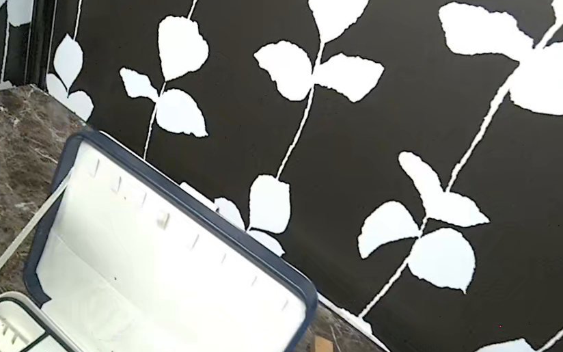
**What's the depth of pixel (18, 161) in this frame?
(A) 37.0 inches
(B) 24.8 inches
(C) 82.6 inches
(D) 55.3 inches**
B

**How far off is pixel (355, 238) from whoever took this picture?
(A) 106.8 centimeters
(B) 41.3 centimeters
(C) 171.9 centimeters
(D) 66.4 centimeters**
D

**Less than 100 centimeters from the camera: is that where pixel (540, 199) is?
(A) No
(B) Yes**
B

